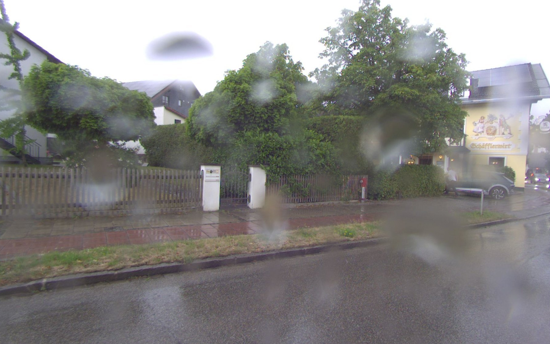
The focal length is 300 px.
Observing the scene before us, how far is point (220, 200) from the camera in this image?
369 inches

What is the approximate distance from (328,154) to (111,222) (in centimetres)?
743

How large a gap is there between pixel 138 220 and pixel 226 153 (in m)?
3.46

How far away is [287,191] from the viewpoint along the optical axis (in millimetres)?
10282

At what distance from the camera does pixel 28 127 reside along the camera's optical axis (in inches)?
717

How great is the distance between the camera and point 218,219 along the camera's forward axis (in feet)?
28.2

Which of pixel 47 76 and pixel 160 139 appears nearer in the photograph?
pixel 47 76

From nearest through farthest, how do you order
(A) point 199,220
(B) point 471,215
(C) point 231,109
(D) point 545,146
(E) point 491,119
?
(A) point 199,220 → (C) point 231,109 → (B) point 471,215 → (E) point 491,119 → (D) point 545,146

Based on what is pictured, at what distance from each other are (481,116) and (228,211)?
955 inches

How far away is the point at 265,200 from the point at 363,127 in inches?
202

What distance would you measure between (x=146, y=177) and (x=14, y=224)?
8.93 feet

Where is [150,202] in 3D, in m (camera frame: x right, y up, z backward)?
(-3.27, -0.76, -7.93)

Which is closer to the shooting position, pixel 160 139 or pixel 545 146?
pixel 160 139

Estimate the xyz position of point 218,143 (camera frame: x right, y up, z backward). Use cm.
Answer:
(-203, 98, -1083)

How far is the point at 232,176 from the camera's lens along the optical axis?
32.4 feet

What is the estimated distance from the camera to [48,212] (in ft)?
22.1

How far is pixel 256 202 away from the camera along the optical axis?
9.56 m

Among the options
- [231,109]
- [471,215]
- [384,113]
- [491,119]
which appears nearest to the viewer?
[231,109]

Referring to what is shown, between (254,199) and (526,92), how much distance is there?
940 inches

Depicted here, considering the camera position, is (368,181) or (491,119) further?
(491,119)

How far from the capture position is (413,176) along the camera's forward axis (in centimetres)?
1480

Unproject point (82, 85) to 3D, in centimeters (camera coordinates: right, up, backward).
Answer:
(-616, 264, -965)

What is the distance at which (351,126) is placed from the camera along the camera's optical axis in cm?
1155
